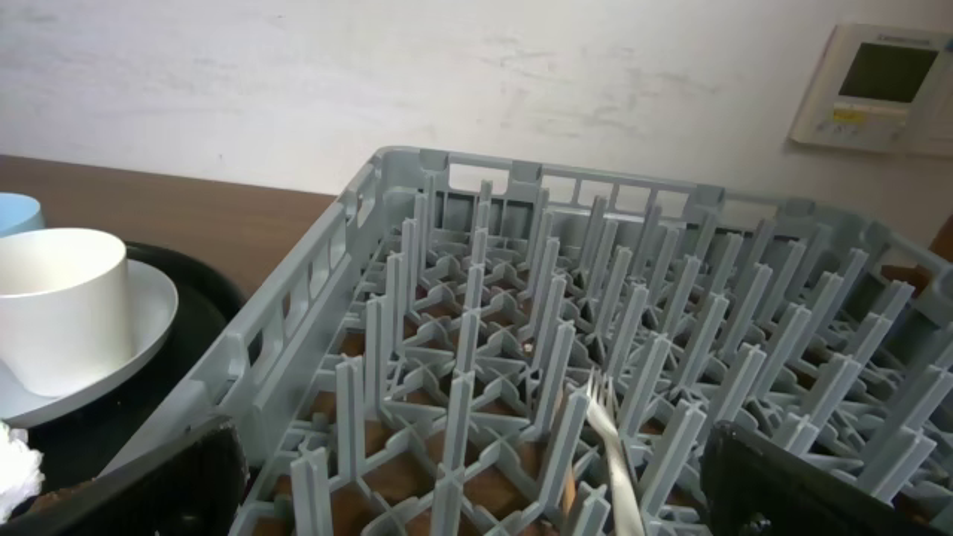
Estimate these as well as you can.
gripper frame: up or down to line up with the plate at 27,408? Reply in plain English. In gripper coordinates, the vertical direction toward the plate at 27,408 is down.
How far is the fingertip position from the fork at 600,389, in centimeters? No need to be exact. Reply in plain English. Measured from the fingertips, the fork at 600,389 is 26 cm away.
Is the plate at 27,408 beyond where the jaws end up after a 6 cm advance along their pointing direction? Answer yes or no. yes
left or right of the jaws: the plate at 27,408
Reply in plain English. Relative to the gripper, the plate at 27,408 is on the left.
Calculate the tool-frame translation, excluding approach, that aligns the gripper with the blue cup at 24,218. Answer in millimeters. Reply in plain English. Aligning the claw with the blue cup at 24,218 in gripper coordinates takes 288 mm left and 28 mm down.
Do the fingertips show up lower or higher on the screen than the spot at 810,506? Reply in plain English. The fingertips are higher in the frame.
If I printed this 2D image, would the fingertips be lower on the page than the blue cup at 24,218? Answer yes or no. Yes.
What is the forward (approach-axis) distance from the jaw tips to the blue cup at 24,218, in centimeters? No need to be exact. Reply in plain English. Depth-wise, along the approach, the blue cup at 24,218 lies in front of the fingers by 22 cm.
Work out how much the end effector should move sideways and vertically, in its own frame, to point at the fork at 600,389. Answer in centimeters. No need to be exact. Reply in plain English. The in-plane displacement from the gripper axis to the fork at 600,389 amounts to 9 cm right and 14 cm down.
